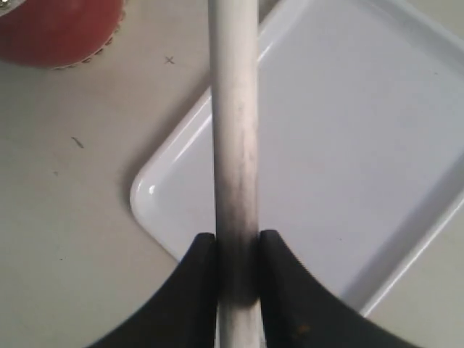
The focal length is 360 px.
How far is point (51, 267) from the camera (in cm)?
30.0
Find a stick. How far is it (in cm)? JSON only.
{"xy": [233, 17], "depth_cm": 9.0}
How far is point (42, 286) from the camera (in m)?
0.300
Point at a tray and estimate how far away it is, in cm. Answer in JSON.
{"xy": [361, 77], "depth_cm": 28.3}
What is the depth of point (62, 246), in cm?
30.0
